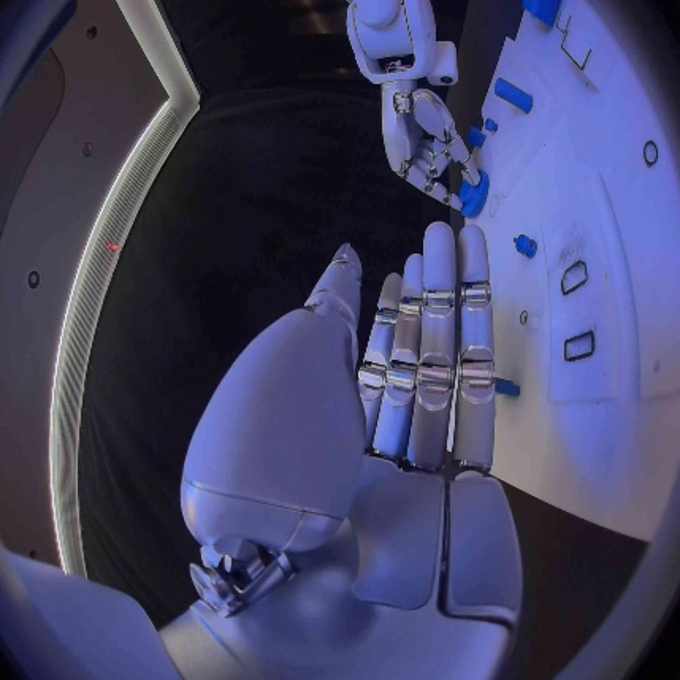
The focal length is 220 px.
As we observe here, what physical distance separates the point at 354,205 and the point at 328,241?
141 millimetres

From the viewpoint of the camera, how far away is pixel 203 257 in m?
0.71

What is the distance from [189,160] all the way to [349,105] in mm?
844

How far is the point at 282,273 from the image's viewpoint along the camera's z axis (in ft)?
2.21

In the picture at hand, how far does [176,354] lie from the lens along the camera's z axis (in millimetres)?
678

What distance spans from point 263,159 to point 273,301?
0.51 metres

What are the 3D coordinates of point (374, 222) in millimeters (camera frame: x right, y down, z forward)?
(117, -310, 666)

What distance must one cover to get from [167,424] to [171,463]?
0.412 feet

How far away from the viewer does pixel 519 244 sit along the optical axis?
0.14 metres

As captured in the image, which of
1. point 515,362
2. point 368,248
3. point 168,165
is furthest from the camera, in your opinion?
point 168,165

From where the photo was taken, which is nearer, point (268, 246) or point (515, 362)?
point (515, 362)

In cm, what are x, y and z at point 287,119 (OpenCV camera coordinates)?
(-22.7, -78.8, 74.4)

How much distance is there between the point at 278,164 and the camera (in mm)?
720

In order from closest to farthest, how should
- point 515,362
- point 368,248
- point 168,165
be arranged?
point 515,362, point 368,248, point 168,165

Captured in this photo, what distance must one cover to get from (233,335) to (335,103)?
2.966ft

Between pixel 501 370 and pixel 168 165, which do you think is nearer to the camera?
pixel 501 370

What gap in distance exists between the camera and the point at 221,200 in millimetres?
732

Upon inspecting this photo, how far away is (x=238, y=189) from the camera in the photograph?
727mm

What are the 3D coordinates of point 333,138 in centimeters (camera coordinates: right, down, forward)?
(-1.9, -64.2, 71.1)

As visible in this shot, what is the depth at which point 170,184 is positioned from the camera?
2.609 feet

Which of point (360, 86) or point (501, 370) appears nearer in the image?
point (501, 370)

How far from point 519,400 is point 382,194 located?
69.4 centimetres

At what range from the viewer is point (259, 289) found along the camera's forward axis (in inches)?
26.56
